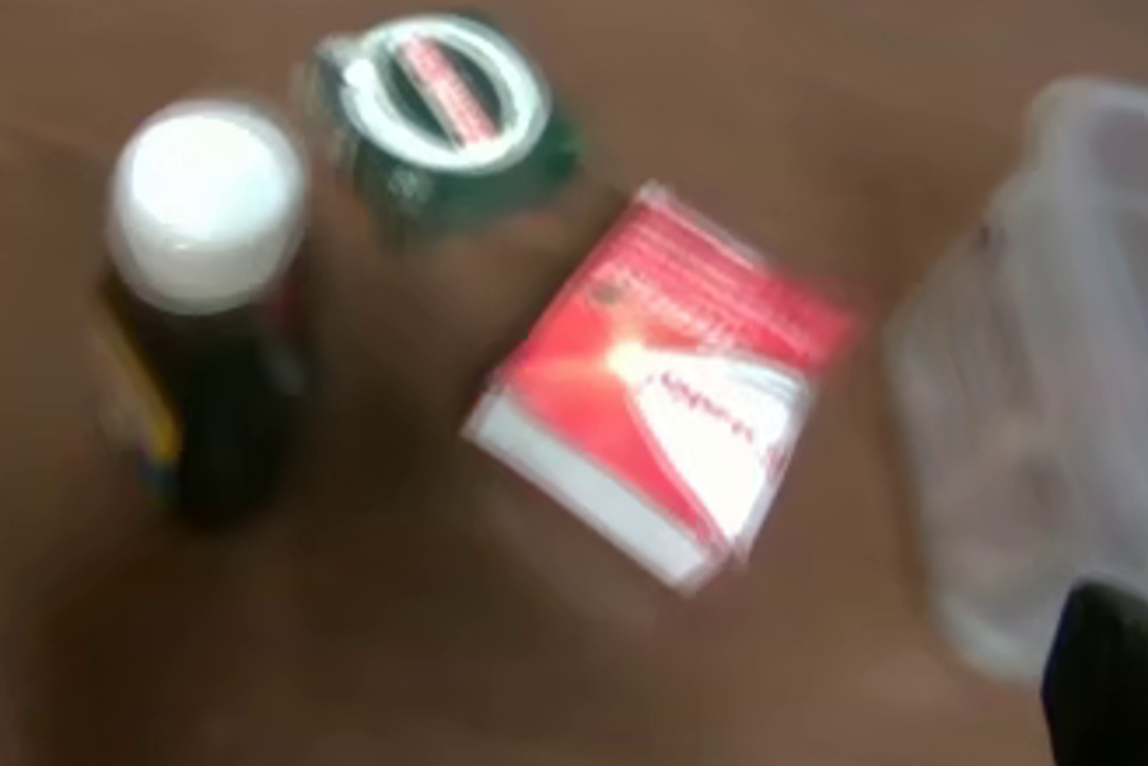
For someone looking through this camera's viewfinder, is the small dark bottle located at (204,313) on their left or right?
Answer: left
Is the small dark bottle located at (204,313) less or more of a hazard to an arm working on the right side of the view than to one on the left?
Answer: less
